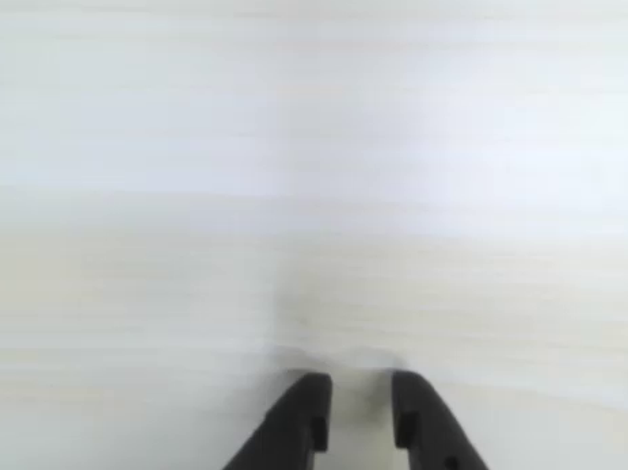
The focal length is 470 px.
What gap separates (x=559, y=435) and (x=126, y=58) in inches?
6.21

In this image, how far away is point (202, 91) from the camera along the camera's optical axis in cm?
13.0

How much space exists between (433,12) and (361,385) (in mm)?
103

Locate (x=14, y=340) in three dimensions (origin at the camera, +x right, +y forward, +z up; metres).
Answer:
(-0.086, 0.133, -0.030)

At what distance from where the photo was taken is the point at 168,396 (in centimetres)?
13.3

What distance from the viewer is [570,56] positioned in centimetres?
12.7

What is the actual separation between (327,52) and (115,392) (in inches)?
4.43

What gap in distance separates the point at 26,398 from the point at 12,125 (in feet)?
0.26

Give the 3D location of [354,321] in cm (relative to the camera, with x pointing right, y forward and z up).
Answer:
(1.1, 13.0, -2.4)

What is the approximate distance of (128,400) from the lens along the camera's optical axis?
133 mm

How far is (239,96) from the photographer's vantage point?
0.427ft

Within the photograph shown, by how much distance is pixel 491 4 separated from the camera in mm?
127

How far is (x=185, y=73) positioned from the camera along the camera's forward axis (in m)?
0.13

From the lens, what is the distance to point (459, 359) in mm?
130

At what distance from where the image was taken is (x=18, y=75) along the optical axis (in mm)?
132

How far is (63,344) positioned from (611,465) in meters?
0.16

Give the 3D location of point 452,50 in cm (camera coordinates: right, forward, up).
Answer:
(3.7, 12.8, 4.9)
